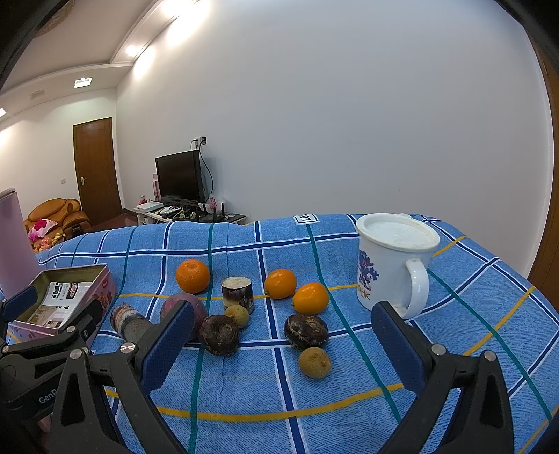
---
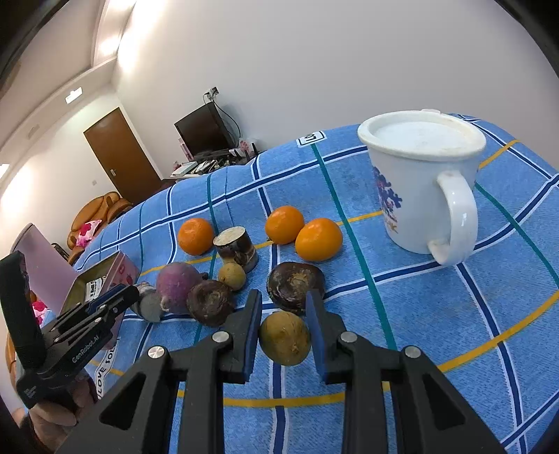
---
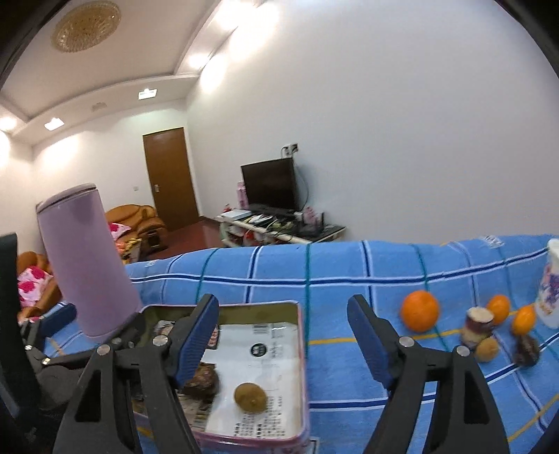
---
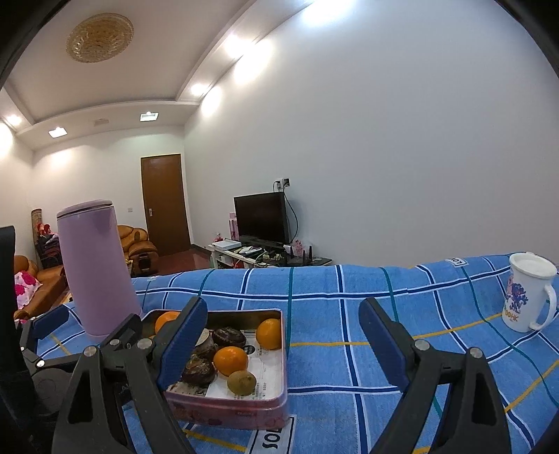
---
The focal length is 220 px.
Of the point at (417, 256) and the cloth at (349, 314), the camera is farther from the point at (417, 256).
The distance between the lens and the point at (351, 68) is 1088 mm.
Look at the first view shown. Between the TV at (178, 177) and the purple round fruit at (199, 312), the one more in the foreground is the purple round fruit.
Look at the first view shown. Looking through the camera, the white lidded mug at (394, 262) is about 188 mm away.
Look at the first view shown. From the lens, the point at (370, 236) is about 200 mm away.
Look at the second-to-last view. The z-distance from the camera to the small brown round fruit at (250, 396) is 139 mm.
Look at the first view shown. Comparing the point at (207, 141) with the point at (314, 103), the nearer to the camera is the point at (314, 103).
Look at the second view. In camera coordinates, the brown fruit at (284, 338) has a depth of 95 mm.
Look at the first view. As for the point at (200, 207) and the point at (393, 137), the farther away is the point at (200, 207).
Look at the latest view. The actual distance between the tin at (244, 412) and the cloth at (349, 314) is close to 208 mm.
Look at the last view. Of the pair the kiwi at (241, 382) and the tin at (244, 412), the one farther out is the kiwi.
